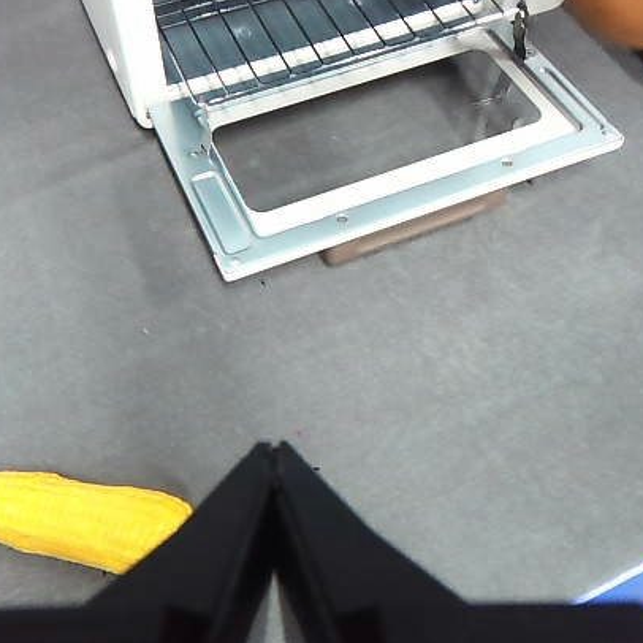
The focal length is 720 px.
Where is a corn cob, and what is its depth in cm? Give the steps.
Pixel: (72, 518)
Edge pixels: (65, 560), (78, 481)
Apparent size = √((78 - 65)² + (560 - 481)²) = 80 px
Actual size ≈ 4.1 cm
Depth = focal length · actual size / apparent size = 720 · 4.1 / 80 = 36.9 cm
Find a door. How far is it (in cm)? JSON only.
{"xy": [387, 154], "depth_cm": 54.6}
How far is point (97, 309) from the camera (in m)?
0.482
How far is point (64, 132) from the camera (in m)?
0.562
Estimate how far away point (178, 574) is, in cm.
8.5
